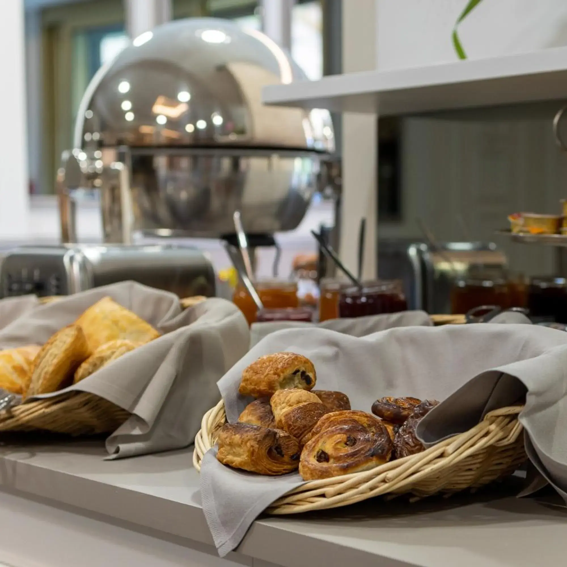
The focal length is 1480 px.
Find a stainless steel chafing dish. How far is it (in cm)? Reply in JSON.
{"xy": [195, 139], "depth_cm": 238.3}
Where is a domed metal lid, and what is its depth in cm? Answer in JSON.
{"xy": [199, 94], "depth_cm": 239.6}
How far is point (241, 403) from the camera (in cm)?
162.1
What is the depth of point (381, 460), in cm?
146.7
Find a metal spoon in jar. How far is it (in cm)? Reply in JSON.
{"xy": [245, 261], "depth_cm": 227.3}
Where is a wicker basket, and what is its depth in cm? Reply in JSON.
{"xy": [404, 473], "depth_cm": 143.6}
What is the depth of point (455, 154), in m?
2.304
